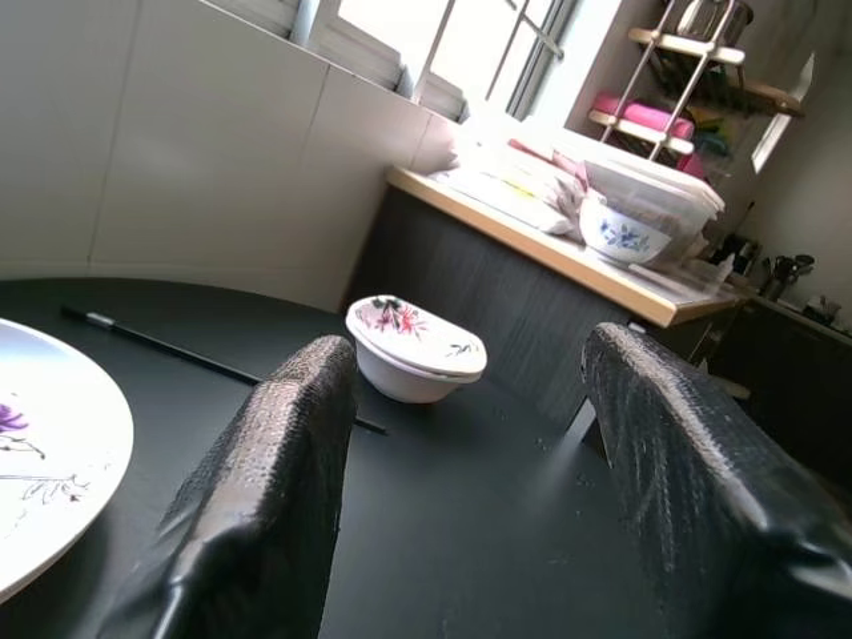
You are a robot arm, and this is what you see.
Is the floral bowl at x=617, y=236's width under 9.6 centimetres? Reply YES or NO.
Answer:
YES
Give me a length estimate for the floral bowl at x=617, y=236. No need to be exact. Don't use digits.
Answer:
ten centimetres
Which is the closer of the two, the small flowered dish at x=406, y=332 or the black chopstick?
Answer:
the black chopstick
Estimate, in the real 3D scene, the distance from the small flowered dish at x=406, y=332 to the black chopstick at x=99, y=320. No need to be exact. Don't use digits.
Answer:
twenty-eight centimetres
